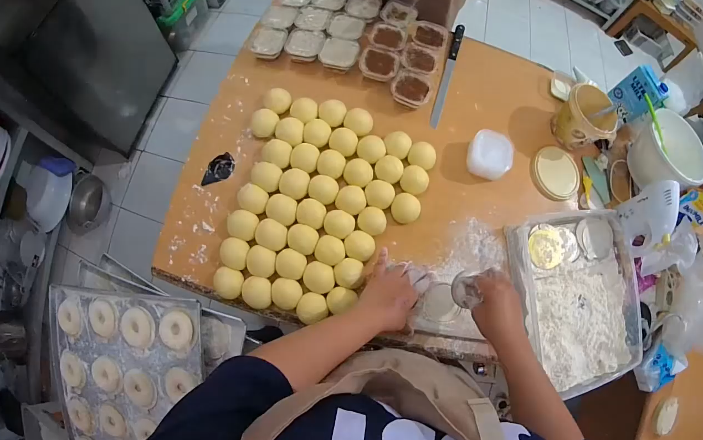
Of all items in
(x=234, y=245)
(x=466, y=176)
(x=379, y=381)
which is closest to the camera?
(x=379, y=381)

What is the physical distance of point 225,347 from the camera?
541mm

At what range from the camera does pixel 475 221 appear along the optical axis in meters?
0.622

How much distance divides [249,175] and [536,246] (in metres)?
0.558

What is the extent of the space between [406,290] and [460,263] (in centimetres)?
14.4

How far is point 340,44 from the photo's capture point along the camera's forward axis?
0.653 m

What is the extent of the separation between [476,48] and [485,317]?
634 mm

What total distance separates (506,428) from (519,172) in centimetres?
55.7

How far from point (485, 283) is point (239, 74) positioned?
0.639m

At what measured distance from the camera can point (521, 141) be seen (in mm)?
664

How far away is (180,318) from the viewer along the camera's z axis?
0.523 m

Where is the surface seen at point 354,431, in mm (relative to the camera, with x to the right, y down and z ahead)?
(-3, 153, 214)

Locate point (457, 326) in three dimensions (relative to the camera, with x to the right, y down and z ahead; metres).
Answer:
(0.186, 0.192, 0.570)

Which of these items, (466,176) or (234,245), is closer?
(234,245)

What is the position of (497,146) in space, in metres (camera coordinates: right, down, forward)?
(0.277, -0.141, 0.599)

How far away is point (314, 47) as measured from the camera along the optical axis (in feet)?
2.129

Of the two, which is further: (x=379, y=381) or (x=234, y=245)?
(x=234, y=245)

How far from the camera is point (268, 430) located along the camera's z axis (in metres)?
0.214

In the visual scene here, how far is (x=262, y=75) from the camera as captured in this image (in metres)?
0.676

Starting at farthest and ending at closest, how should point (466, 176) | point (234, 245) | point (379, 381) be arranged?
1. point (466, 176)
2. point (234, 245)
3. point (379, 381)

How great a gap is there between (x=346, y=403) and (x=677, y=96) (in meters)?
0.933

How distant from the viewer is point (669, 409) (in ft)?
1.577
